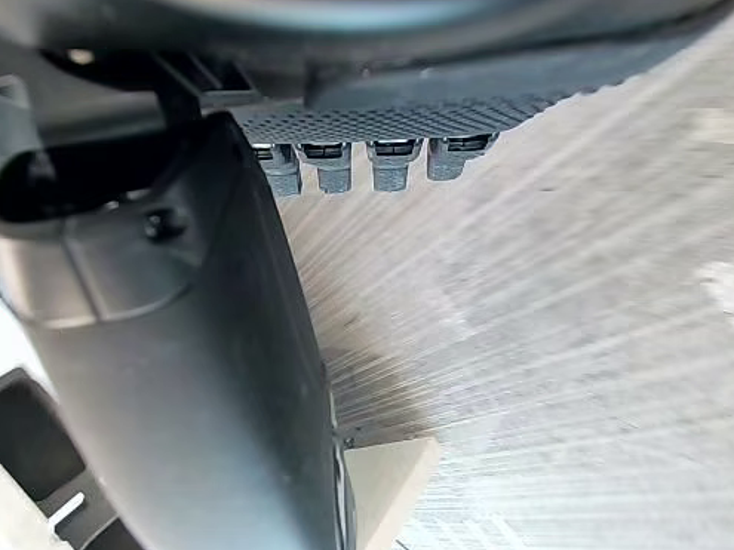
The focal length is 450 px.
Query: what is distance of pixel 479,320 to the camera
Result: Approx. 90.0 cm.
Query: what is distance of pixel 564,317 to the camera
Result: Approx. 79.1 cm.
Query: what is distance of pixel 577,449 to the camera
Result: Approx. 93.4 cm.
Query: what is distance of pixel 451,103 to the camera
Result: Approx. 6.8 cm.
